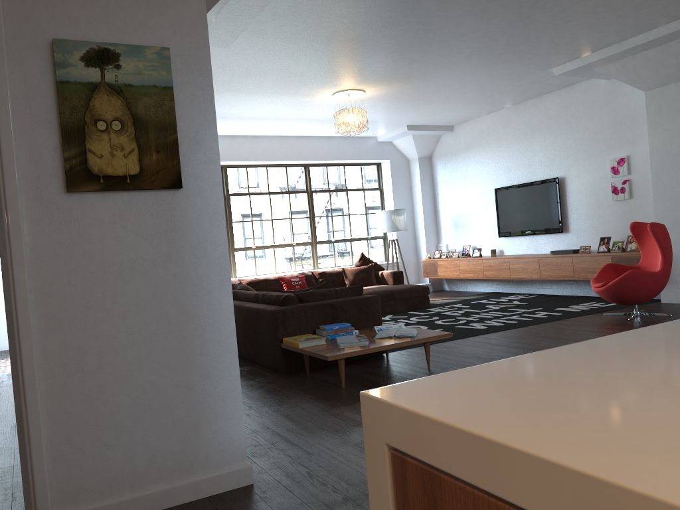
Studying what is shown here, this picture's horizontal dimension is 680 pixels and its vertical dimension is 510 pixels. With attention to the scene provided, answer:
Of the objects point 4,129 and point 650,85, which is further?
point 650,85

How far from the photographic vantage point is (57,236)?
7.59ft

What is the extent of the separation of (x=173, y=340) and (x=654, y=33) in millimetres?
6048

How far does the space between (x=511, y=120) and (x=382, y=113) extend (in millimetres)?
2112

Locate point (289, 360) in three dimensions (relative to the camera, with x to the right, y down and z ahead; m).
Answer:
(-0.42, 0.88, 4.90)

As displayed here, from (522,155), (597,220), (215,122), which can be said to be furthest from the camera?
(522,155)

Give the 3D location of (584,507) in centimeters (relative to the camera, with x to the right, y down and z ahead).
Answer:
(17, 18, 42)

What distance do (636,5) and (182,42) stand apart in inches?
184

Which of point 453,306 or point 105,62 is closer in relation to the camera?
point 105,62

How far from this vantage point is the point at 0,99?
222 cm

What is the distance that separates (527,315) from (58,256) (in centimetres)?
580

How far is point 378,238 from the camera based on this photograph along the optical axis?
1140cm

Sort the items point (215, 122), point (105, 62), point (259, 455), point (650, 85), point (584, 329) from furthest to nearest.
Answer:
point (650, 85) > point (584, 329) > point (259, 455) > point (215, 122) > point (105, 62)

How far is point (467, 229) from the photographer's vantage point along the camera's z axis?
1051cm

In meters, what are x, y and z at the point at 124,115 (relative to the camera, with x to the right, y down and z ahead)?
(-0.88, -0.57, 2.42)

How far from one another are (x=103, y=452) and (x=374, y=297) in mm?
3246

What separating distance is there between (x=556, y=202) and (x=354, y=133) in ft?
10.5

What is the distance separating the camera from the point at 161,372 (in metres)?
2.49

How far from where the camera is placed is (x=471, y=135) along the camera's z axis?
1021 cm

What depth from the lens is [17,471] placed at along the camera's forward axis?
10.2ft

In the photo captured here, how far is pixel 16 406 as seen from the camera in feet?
7.83

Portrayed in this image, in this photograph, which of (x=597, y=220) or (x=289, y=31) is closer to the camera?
(x=289, y=31)

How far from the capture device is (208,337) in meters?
2.59
